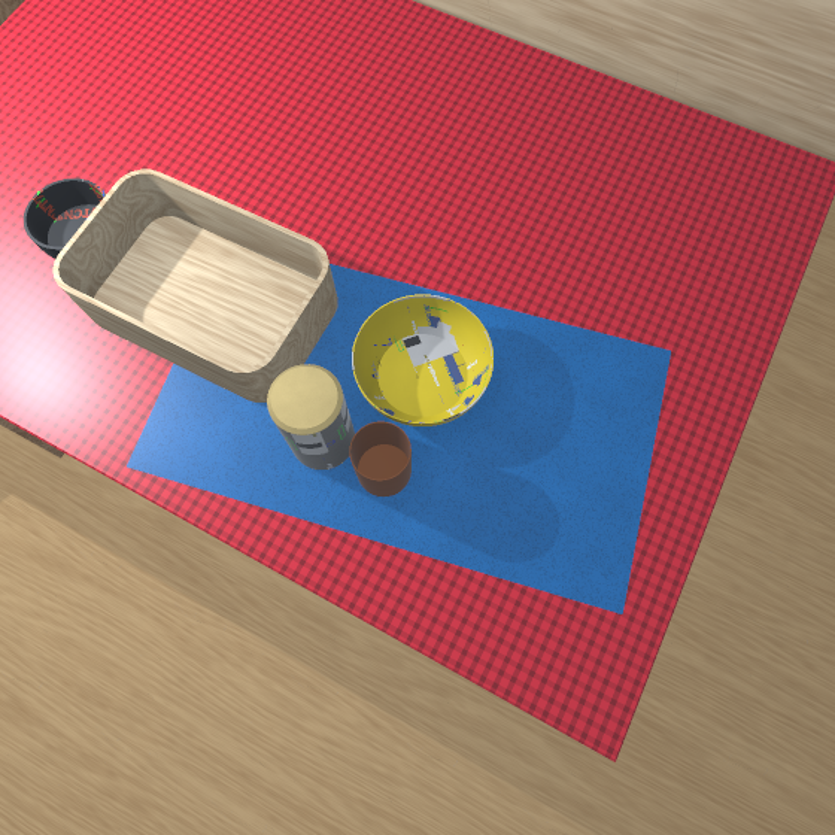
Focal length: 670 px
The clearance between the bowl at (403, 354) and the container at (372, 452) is 11 millimeters.
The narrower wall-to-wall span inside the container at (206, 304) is 151 millimeters.
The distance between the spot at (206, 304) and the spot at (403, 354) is 227 millimeters.
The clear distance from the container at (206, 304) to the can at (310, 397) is 35 millimeters.
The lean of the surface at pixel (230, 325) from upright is 90 deg.
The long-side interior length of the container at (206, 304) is 244 millimeters.
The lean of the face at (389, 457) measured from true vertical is 90 deg.
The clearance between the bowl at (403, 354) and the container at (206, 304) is 50 millimeters.
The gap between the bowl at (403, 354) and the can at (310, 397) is 21 millimeters.
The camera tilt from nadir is 20 deg.
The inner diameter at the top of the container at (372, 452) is 55 millimeters.
